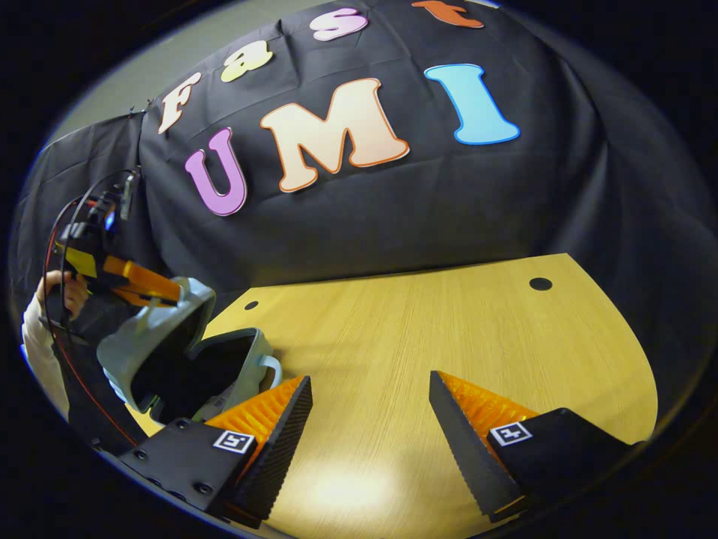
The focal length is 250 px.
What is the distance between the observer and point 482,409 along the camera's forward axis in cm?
8.7

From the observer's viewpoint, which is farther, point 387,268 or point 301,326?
point 387,268

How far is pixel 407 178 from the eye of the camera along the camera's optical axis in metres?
0.546

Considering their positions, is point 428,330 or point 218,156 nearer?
point 428,330

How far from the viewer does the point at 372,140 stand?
0.518 meters

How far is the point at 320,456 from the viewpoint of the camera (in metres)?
0.239

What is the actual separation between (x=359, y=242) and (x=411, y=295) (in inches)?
8.66

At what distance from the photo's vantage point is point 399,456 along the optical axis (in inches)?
8.66

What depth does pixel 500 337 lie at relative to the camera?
1.184 feet

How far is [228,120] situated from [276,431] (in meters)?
0.881

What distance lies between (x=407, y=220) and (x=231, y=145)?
0.607 m

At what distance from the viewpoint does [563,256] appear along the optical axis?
1.670 ft

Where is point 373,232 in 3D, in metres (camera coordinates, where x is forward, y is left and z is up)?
(0.639, -0.039, 0.113)

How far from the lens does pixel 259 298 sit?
2.557 feet

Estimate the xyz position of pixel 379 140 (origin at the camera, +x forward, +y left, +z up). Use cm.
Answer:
(51.3, -4.7, 36.2)

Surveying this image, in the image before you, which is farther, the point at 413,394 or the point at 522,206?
the point at 522,206

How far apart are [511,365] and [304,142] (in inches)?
28.65
